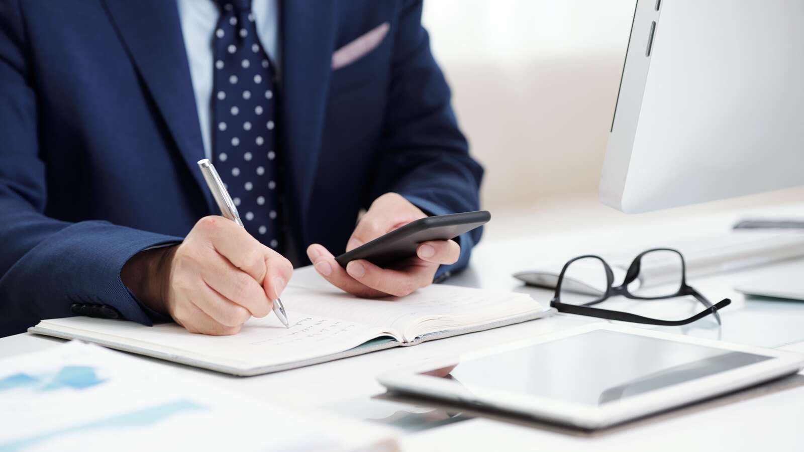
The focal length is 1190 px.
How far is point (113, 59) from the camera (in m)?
1.078
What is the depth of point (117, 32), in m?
1.077
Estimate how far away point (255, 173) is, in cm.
116.9
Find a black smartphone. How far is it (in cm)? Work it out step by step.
Pixel: (414, 237)
Opposite edges: (338, 263), (490, 213)
Size in pixels = √((490 - 338)² + (263 - 213)²) = 160 px
Physical size ≈ 10.8 cm
Depth = focal length · physical size / size in pixels = 1190 · 10.8 / 160 = 80.3 cm
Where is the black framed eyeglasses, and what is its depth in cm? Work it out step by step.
Pixel: (635, 286)
Opposite edges: (557, 285), (730, 301)
Size in pixels = √((730 - 557)² + (301 - 285)²) = 174 px
Physical size ≈ 13.5 cm
Depth = focal length · physical size / size in pixels = 1190 · 13.5 / 174 = 92.3 cm
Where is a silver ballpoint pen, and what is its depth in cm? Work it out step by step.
Pixel: (232, 216)
Opposite edges: (203, 160), (289, 326)
Size in pixels = √((289 - 203)² + (326 - 160)²) = 187 px
Physical size ≈ 12.1 cm
Depth = focal length · physical size / size in pixels = 1190 · 12.1 / 187 = 77.0 cm
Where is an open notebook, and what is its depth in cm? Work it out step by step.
Pixel: (313, 329)
Opposite edges: (32, 329), (546, 309)
Size in pixels = √((546 - 32)² + (329 - 309)²) = 514 px
Physical size ≈ 33.1 cm
Depth = focal length · physical size / size in pixels = 1190 · 33.1 / 514 = 76.6 cm
